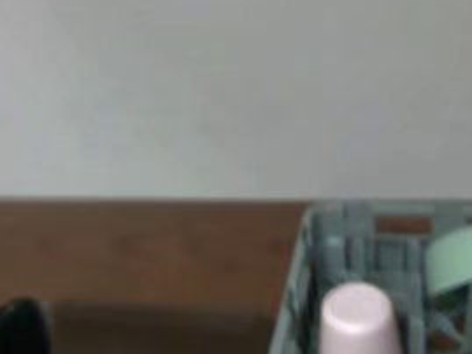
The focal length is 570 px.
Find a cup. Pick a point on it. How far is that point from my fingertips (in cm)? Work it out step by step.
Where the fingertips would meet: pixel (316, 346), depth: about 9.5 cm
Cup: pixel (360, 339), depth: about 43.4 cm
Ahead = object depth - fingertip depth = 43.4 - 9.5 = 33.9 cm
Right of the fingertips: about 3.3 cm
Down from the fingertips: about 11.9 cm
Distance = sqrt(ahead^2 + right^2 + down^2) = sqrt(33.9^2 + 3.3^2 + 11.9^2) = 36.1 cm
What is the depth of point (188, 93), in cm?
75.0
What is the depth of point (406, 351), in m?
0.534
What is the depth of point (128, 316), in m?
0.605
